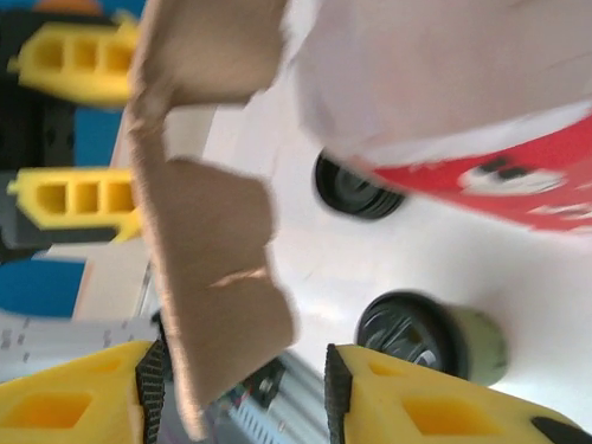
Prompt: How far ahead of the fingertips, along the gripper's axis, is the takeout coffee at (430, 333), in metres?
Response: 0.169

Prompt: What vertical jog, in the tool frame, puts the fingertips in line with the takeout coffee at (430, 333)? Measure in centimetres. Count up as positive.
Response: -14.9

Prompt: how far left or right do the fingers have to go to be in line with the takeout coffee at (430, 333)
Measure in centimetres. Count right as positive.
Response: 12.6

